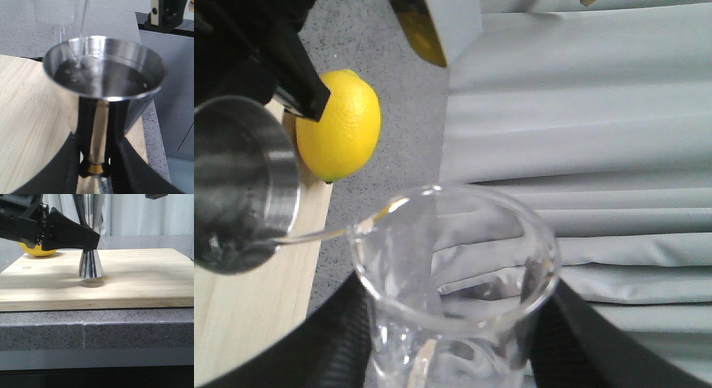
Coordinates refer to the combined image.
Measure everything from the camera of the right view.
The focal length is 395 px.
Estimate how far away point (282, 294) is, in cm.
30.1
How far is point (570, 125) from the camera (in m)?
0.688
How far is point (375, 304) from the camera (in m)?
0.092
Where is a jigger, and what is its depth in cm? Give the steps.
Pixel: (239, 182)
Edges: (246, 98), (246, 270)
Size in the image = 270 - 98 = 172 px
Physical size: about 4.9 cm
Distance from the camera = focal length * physical size / size in the image = 395 * 4.9 / 172 = 11.3 cm
